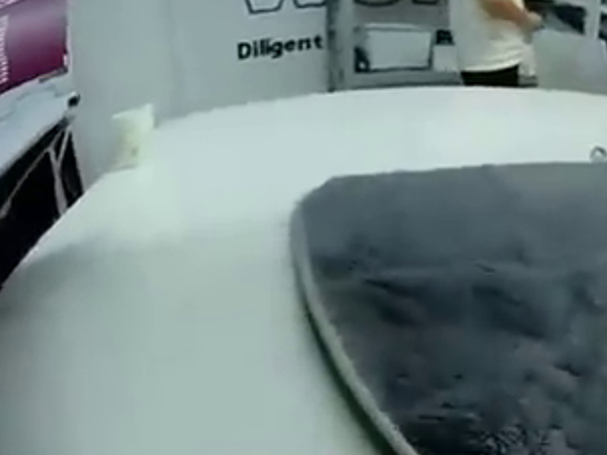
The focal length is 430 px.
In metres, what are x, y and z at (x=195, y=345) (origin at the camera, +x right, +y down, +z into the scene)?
(-0.057, 0.056, 0.205)

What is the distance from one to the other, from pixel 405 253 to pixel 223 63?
259.6 centimetres

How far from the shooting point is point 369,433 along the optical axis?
5.47 inches

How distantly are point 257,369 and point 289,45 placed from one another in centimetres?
266.8

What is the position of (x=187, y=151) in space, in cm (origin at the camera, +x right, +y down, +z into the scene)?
(-19.1, -12.5, 66.0)

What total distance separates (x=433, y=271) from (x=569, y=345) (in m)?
0.084

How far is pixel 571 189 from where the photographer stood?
31.0 centimetres

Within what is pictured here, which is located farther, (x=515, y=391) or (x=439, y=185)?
(x=439, y=185)

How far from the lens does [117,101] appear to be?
2351mm

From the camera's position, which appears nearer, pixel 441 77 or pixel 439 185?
pixel 439 185

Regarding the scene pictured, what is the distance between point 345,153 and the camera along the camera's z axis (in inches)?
19.34

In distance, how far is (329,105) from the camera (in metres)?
0.885

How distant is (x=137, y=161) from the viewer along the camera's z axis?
62.5cm

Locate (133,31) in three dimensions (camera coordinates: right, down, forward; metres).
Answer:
(-1.106, -1.195, 2.236)

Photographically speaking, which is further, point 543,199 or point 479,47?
point 479,47

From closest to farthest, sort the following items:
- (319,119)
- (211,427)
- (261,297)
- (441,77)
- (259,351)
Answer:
(211,427), (259,351), (261,297), (319,119), (441,77)

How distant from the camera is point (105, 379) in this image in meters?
0.193

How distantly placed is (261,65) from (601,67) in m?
1.986

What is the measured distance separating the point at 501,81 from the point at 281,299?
5.727 ft

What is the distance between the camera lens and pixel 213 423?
0.157 metres

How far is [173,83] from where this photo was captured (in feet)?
8.033

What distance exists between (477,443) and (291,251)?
0.176m

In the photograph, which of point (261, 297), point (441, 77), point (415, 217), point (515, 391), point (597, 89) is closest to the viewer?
point (515, 391)
